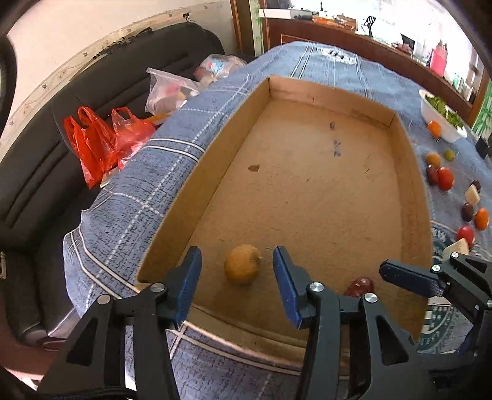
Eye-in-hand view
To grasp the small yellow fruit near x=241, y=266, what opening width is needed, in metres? I'd estimate 0.024 metres.
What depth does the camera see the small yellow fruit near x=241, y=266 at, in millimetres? The camera is 123 millimetres from the small yellow fruit near x=241, y=266.
